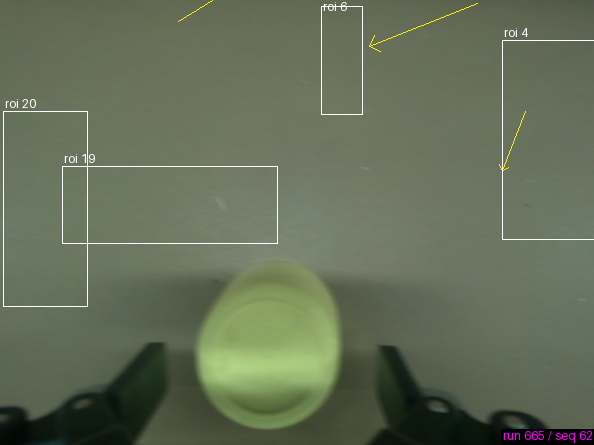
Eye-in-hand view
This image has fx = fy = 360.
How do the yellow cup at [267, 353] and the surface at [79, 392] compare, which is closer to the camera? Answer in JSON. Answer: {"answer": "yellow cup at [267, 353]"}
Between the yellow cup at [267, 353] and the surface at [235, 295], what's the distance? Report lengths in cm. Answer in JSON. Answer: {"answer_cm": 2.5}
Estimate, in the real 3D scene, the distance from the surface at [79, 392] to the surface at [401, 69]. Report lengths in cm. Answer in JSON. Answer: {"answer_cm": 28.0}
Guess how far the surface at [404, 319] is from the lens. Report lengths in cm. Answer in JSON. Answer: {"answer_cm": 22.2}
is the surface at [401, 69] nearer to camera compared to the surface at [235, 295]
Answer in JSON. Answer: {"answer": false}
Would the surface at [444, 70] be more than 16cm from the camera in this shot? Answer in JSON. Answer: {"answer": true}
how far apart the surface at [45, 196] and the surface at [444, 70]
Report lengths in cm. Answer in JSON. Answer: {"answer_cm": 27.3}
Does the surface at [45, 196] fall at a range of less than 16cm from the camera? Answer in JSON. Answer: {"answer": false}
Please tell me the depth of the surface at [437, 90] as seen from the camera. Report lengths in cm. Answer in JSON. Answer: {"answer_cm": 24.1}
